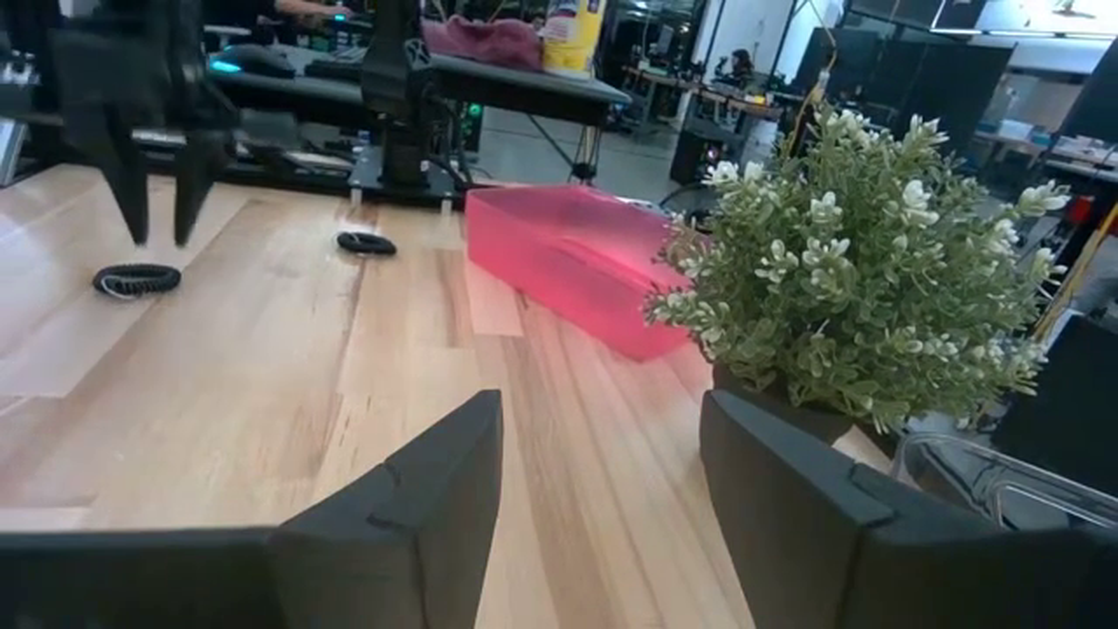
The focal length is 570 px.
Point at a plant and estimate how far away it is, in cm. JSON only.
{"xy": [860, 296], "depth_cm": 23.3}
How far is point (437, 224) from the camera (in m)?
0.665
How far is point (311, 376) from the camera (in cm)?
36.8
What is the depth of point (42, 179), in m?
0.565
